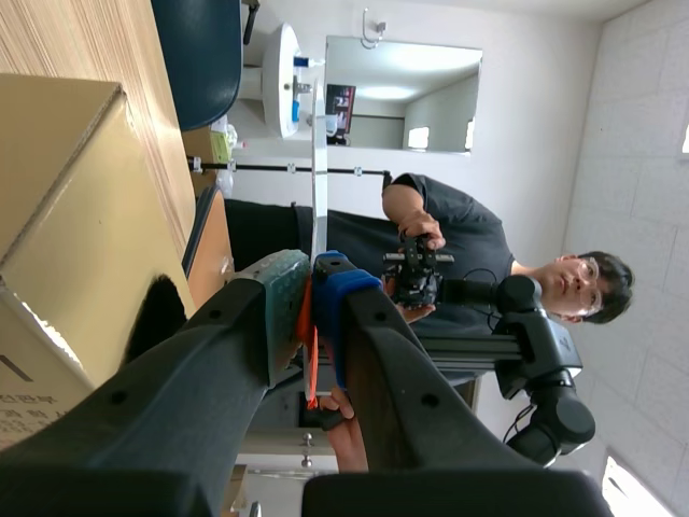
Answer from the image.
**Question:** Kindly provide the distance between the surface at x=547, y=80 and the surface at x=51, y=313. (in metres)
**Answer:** approx. 2.798 metres

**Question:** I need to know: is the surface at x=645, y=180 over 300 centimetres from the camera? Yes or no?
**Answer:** no

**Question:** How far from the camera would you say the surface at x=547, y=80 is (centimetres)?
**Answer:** approx. 241.6 centimetres

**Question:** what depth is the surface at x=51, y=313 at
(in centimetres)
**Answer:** approx. 12.5 centimetres

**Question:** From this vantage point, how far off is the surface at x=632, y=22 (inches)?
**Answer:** approx. 84.2 inches

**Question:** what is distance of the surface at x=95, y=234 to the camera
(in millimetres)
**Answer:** approx. 147 millimetres

